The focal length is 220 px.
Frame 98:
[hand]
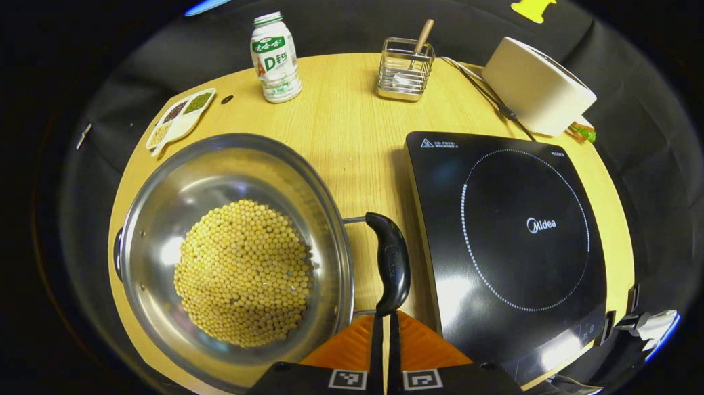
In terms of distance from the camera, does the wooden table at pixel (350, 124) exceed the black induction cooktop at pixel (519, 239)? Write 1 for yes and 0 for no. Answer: 1
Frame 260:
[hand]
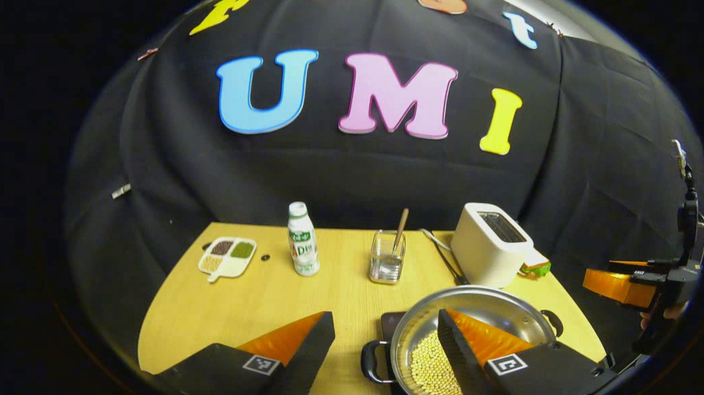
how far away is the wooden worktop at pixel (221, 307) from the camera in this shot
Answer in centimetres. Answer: About 38.5 cm
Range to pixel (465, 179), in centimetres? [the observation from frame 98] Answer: About 18.5 cm
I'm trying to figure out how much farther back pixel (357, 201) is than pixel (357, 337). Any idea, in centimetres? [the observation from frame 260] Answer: About 39.8 cm
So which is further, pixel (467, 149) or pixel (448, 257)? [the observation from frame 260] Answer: Pixel (467, 149)
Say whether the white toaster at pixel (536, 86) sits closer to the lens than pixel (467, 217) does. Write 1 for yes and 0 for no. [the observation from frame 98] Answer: 0
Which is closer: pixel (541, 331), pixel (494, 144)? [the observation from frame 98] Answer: Pixel (541, 331)
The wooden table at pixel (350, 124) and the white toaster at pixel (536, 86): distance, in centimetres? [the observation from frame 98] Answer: About 31.9 cm
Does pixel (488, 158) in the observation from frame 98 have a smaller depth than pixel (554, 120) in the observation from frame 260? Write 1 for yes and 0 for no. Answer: 1
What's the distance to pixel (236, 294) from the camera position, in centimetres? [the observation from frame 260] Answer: About 43.1 cm
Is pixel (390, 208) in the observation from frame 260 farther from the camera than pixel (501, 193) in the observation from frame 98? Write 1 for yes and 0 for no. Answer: 1
